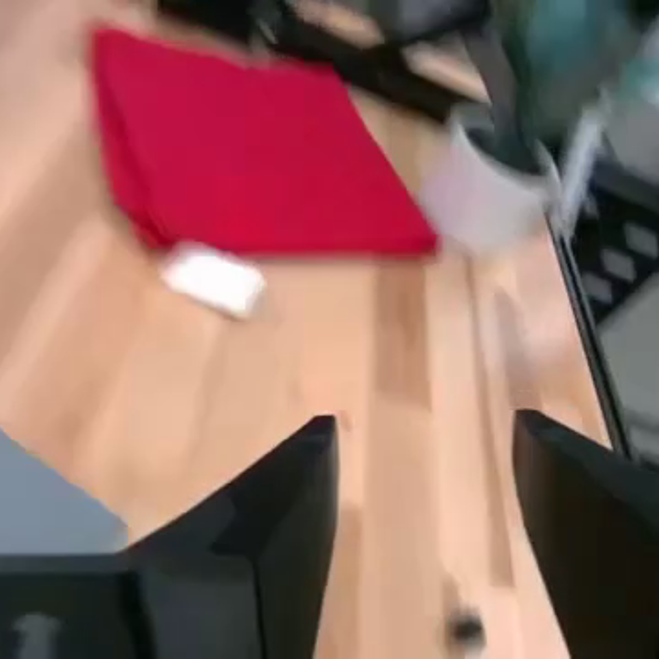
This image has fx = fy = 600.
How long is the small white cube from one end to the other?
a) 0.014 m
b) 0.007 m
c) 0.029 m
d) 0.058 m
d

